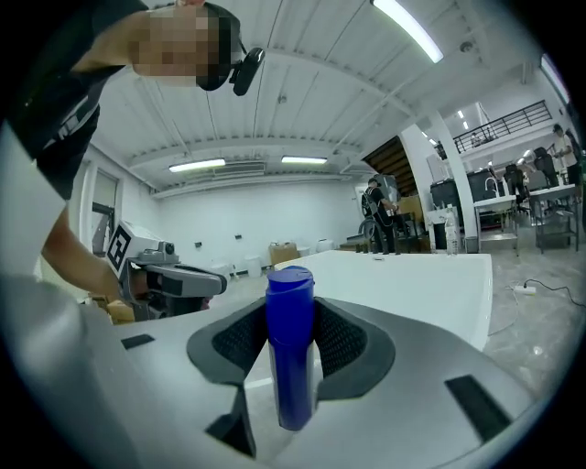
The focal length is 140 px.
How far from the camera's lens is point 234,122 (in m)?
1.895

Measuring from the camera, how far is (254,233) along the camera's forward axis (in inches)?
152.47

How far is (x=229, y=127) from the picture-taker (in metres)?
1.980

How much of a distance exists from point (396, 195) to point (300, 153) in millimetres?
2708

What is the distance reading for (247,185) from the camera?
3911 mm

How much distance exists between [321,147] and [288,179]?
1.429m

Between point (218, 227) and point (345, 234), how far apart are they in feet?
13.571

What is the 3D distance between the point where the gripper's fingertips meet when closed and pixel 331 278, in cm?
76.2

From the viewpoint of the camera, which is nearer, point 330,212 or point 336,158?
point 336,158

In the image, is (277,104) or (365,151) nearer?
(277,104)

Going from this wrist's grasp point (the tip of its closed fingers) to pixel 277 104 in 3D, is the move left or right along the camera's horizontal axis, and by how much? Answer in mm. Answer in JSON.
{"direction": "left", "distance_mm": 231}

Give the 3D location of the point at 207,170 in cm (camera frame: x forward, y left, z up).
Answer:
(312.4, 224.2, 162.3)

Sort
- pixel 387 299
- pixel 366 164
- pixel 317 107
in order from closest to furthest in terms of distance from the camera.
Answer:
pixel 387 299, pixel 317 107, pixel 366 164

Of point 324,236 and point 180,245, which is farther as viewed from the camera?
point 324,236

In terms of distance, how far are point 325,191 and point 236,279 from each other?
392.5 centimetres

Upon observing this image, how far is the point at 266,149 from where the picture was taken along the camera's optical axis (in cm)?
290.6

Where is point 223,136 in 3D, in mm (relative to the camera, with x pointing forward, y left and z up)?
(2150, 1305, 1828)

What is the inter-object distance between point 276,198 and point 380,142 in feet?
10.423

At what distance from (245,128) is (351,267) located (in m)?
2.764

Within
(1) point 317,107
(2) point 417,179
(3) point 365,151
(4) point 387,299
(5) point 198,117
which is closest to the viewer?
(4) point 387,299

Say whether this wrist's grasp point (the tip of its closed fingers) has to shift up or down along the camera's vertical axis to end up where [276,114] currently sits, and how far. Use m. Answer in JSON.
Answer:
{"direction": "up", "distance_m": 2.059}

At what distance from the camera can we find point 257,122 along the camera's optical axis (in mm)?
2025

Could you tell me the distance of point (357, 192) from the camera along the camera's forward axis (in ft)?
16.037

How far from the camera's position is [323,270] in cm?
98.8

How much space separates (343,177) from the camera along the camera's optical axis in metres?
4.415

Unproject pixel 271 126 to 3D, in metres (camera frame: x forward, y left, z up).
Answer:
(2.211, 0.402, 1.981)

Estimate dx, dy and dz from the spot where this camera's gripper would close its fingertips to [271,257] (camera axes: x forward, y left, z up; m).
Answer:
(3.608, 0.580, -0.632)
